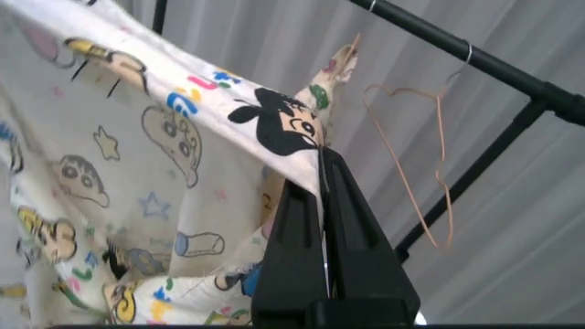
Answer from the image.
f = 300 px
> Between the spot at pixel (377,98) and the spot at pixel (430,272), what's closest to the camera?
the spot at pixel (377,98)
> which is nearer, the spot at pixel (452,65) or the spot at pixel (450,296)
the spot at pixel (452,65)
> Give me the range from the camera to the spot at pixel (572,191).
1.0m
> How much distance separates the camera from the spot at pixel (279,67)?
1.2m
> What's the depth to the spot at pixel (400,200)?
1.2m
